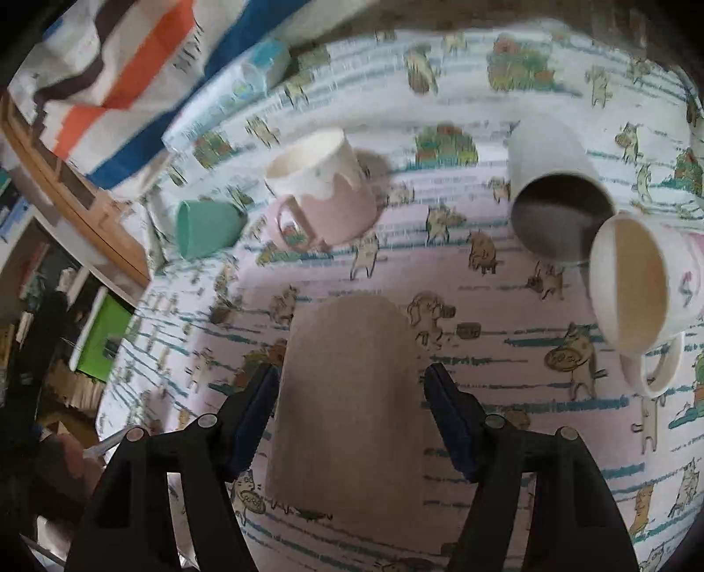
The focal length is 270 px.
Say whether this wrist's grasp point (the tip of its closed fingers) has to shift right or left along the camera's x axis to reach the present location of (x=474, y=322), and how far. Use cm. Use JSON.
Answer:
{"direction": "right", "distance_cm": 8.1}

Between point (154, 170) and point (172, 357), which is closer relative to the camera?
point (172, 357)

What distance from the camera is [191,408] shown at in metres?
0.225

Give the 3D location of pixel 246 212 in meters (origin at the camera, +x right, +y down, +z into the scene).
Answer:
(-0.171, -0.136, 0.400)

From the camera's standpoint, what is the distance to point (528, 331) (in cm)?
14.6

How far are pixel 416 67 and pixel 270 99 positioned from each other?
16.0 cm

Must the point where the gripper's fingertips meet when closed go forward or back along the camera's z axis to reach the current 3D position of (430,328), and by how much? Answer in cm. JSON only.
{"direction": "forward", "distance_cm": 4.9}

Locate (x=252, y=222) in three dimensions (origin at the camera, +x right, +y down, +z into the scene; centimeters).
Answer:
(-14.6, -10.9, 36.8)

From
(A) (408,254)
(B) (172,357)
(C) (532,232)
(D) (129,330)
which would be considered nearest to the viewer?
(C) (532,232)

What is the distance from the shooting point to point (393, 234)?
24.1cm

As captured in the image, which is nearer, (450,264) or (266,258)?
(450,264)

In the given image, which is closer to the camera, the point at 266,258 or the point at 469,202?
the point at 469,202

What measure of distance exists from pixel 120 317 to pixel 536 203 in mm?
1521

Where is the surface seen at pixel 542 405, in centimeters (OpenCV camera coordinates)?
(11.0, 6.2, 11.9)

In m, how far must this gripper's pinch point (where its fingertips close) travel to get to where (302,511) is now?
0.112

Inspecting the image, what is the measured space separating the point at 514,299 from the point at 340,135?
7.56 inches

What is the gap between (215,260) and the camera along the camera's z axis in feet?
1.197

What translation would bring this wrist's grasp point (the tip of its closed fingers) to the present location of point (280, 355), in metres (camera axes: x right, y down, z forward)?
(-0.060, 0.012, 0.087)

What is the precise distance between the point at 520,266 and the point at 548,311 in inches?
1.66

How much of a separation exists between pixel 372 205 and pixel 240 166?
21.3cm

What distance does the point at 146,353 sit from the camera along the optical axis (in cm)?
32.4

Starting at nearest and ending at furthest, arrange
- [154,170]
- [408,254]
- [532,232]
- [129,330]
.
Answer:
[532,232] → [408,254] → [154,170] → [129,330]

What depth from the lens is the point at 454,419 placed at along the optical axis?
0.260 feet

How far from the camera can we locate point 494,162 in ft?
0.795

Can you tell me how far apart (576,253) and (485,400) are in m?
0.130

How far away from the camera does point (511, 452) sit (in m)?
0.058

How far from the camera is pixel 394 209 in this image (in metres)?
0.260
